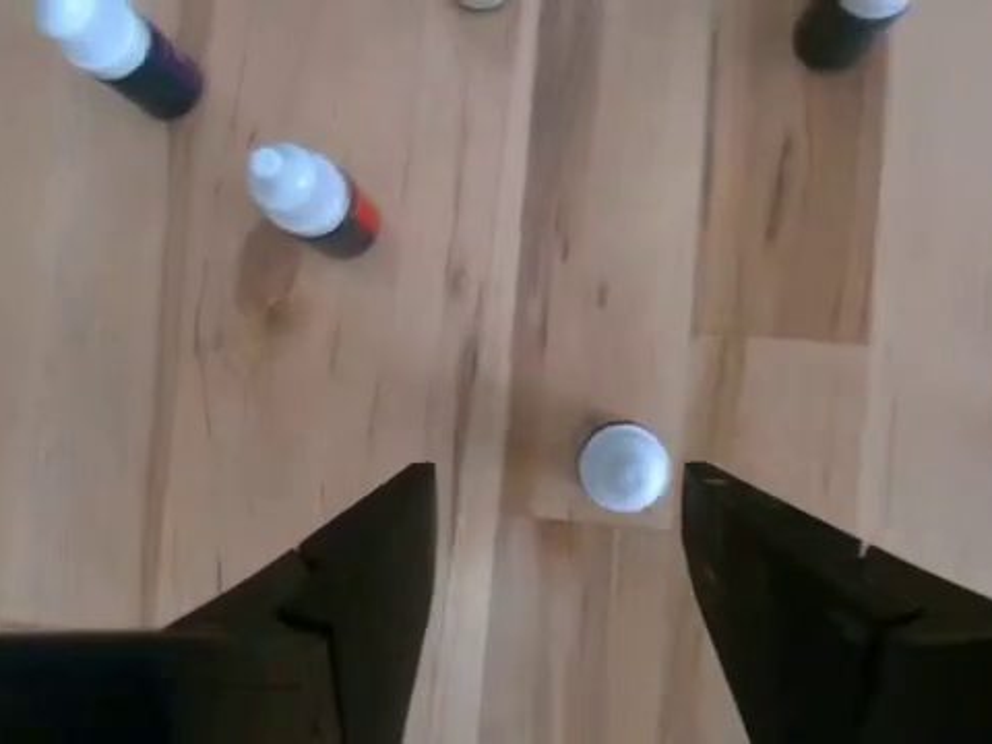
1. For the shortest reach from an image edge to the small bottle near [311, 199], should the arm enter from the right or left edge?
Left
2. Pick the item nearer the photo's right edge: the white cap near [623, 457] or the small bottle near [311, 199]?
The white cap
